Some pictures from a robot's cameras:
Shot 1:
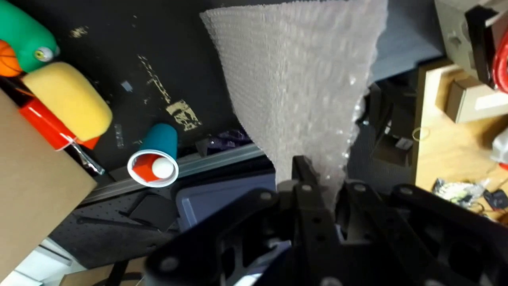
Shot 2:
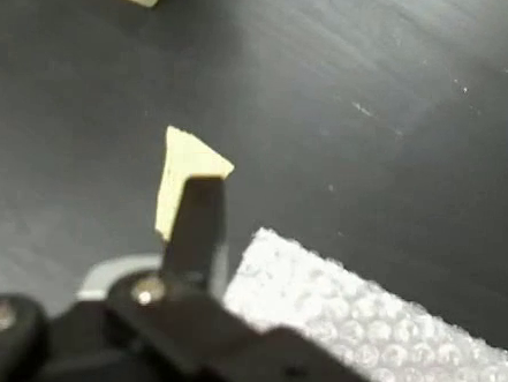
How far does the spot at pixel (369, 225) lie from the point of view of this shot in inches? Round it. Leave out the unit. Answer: 16
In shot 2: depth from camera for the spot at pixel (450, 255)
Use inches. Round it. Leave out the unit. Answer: 16
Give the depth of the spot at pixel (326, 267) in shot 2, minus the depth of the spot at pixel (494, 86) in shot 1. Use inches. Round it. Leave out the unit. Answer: -3
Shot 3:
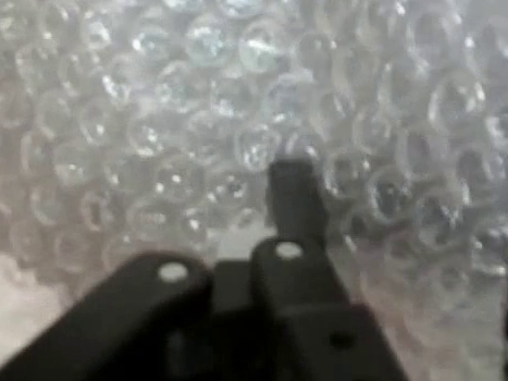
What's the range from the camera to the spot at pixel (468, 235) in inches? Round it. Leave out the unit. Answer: 6
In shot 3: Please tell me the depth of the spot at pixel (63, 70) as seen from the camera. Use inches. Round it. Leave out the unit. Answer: 6
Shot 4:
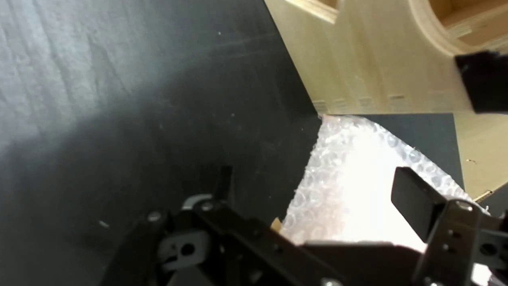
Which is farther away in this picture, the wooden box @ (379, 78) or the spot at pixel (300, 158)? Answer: spot at pixel (300, 158)
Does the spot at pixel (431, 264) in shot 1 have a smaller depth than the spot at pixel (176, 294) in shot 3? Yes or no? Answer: yes
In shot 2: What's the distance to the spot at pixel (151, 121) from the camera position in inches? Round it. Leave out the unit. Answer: 16
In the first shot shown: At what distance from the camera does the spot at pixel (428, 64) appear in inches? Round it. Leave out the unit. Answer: 25
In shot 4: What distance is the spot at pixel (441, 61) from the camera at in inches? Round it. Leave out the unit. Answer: 4
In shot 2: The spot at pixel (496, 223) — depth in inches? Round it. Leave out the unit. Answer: 16
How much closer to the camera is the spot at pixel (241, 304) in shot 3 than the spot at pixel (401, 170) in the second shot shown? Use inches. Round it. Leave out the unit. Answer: 11
